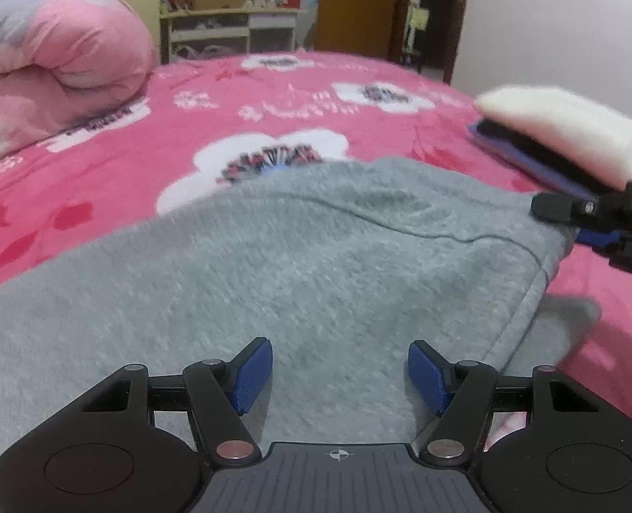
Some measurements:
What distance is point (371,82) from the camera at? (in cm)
79.3 cm.
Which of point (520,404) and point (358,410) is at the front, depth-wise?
Point (520,404).
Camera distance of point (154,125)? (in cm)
49.2 cm.
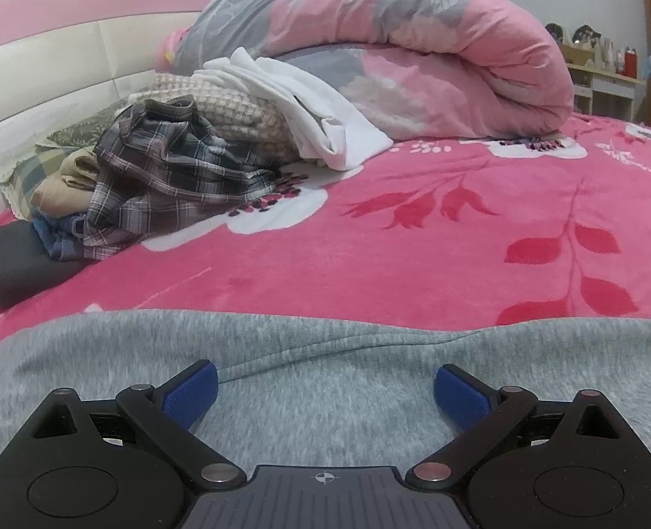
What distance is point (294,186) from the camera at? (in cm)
40.7 cm.
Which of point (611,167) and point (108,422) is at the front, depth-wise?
Point (108,422).
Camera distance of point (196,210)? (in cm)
35.3 cm.
